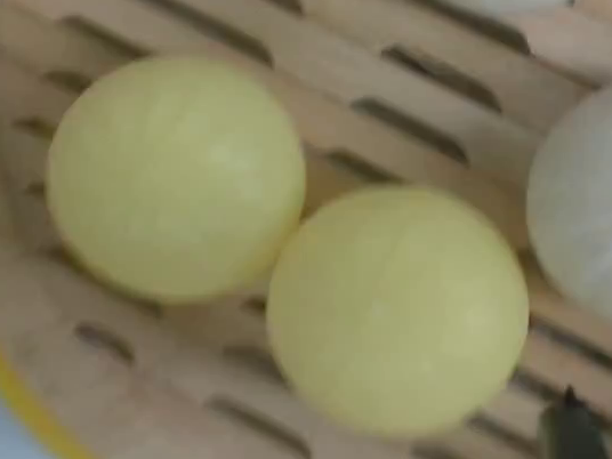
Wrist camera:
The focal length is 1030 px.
[request] Is the pale yellow round toy bun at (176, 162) too wide to grasp if the fingers open to 1.2 inches?
a: No
b: Yes
[reply] b
[request] Left or right: in which direction does the pale yellow round toy bun need to move to be horizontally centred, with the camera kept still?
a: left
b: right
[reply] b
